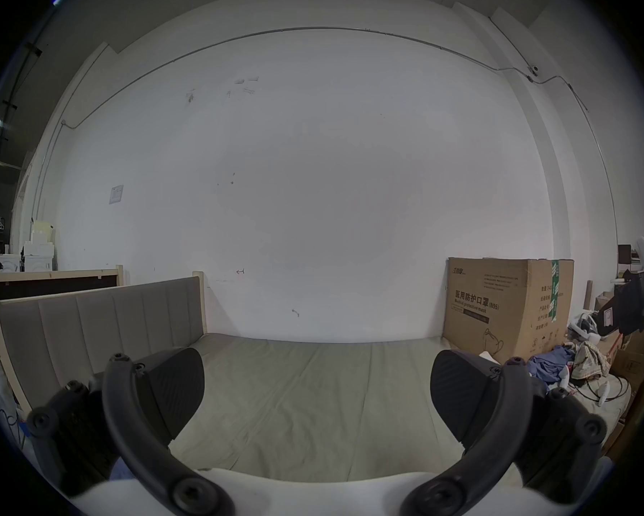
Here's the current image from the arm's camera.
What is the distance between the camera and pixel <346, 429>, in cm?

Approx. 44.0 cm

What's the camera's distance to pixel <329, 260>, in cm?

Approx. 113.1 cm

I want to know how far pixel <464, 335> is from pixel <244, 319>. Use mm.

Approx. 1263 mm

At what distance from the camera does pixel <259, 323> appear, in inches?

Approx. 44.9 in

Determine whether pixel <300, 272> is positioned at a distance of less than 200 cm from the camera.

Yep

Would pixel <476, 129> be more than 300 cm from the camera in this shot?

Nope

